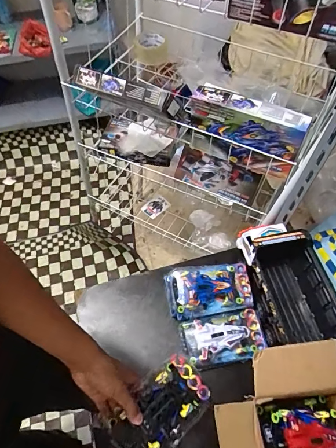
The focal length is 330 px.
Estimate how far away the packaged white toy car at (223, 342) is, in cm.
69.4
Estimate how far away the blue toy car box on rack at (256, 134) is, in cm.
69.5
